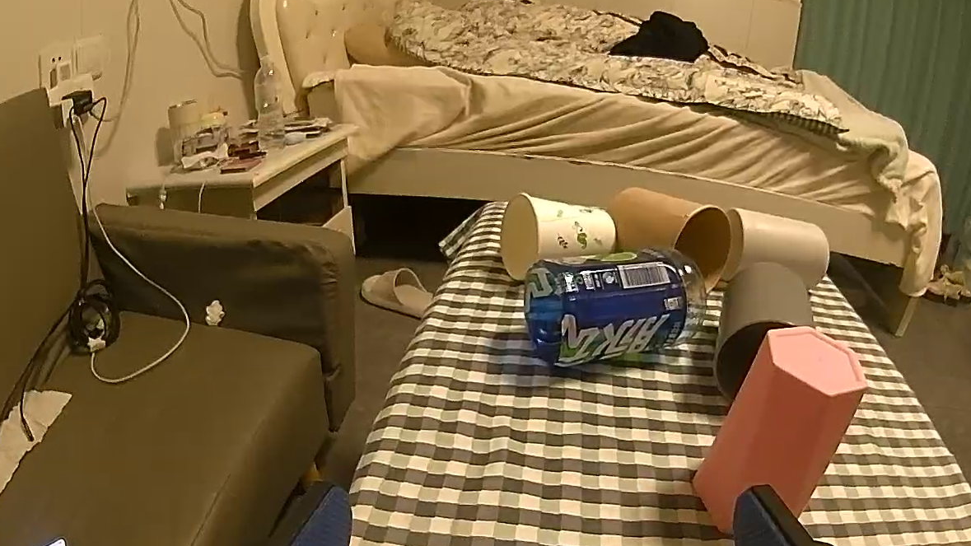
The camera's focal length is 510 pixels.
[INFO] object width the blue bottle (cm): 7
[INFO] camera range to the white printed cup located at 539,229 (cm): 38
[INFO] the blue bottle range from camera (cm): 30
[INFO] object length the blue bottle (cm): 12
